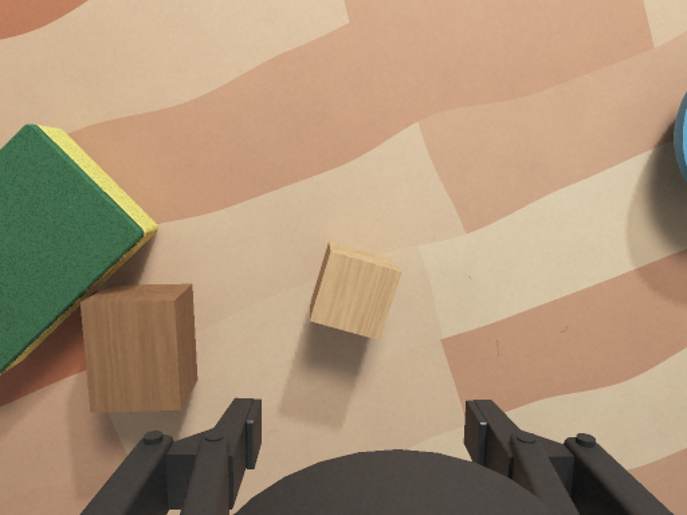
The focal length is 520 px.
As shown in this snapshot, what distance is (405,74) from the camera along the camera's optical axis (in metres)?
0.27

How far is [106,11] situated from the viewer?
0.26 m

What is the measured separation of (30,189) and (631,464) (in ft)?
1.22

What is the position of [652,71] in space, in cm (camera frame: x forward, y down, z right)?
(28.1, -10.1, 16.8)

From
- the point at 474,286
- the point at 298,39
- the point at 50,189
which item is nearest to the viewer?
the point at 50,189

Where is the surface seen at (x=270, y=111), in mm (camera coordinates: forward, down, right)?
(273, -77, -39)

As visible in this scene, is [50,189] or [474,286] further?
[474,286]

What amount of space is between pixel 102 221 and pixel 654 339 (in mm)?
314

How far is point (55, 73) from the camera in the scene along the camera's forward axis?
264mm

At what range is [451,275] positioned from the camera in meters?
0.29

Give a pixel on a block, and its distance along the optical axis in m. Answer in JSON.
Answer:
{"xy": [140, 348], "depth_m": 0.252}

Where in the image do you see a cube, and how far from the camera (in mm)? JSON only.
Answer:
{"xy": [354, 291], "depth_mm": 254}

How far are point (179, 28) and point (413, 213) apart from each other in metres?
0.16

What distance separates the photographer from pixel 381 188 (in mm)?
283

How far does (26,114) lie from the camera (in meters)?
0.27

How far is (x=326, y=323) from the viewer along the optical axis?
256 millimetres

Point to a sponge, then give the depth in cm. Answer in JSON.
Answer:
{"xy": [57, 235], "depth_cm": 24.8}

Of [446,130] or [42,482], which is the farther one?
[42,482]

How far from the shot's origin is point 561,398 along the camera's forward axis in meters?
0.31

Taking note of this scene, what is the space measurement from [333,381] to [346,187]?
0.11 m
